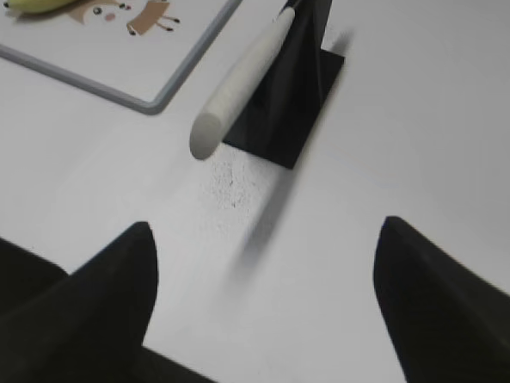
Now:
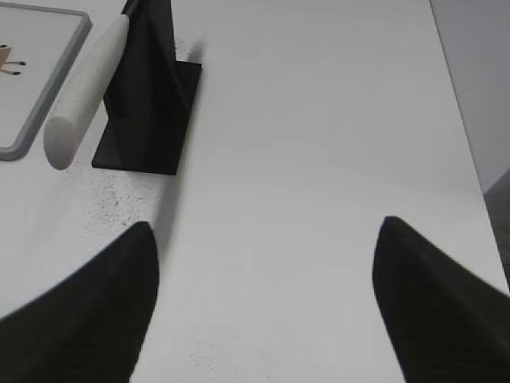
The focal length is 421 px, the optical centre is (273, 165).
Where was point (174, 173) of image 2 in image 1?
[291, 166]
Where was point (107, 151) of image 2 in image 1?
[236, 130]
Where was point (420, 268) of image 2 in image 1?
on the gripper
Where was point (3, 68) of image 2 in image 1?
[158, 22]
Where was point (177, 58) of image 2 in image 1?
[322, 47]
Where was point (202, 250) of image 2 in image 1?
[300, 254]
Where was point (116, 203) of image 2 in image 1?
[231, 182]
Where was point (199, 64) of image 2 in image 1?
[343, 58]
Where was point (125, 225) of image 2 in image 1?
[234, 207]
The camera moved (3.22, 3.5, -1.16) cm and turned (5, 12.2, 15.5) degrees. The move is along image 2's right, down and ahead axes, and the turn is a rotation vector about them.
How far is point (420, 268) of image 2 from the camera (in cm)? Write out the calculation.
Match in image 1: it moves with the camera, so can't triangulate
Depth ≈ 9.2 cm
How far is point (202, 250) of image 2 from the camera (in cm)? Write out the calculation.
Match in image 1: (300, 254)
Lens distortion: small
Without the rotation = (300, 254) rotated by (-5, -12.2, -15.5) degrees = (239, 295)
Disparity in y = 295 − 250 = 45 px
Pixels from centre = 295 − 165 = 130 px
Depth = (focal length × move down − pixels from centre × move ahead) ÷ disparity = (421 × 3.5 − 130 × (-1.16)) ÷ 45 = (1473.5 − (-150.8)) ÷ 45 = 1624.3 ÷ 45 = 36.1 cm
